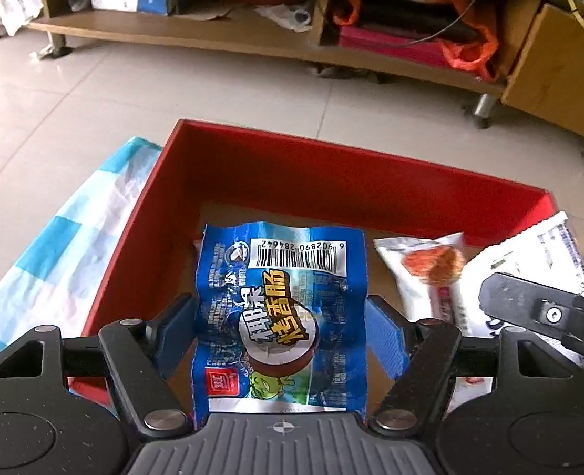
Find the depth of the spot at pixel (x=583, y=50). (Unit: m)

0.529 m from the camera.

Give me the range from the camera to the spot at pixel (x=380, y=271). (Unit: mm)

Its depth is about 277 mm.

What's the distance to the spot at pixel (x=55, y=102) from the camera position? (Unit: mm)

It's 756 mm away.

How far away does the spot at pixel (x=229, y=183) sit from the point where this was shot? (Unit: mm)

The depth is 285 mm.

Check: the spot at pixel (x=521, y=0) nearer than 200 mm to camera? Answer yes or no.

No.

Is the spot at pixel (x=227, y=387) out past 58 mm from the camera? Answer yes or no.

Yes.

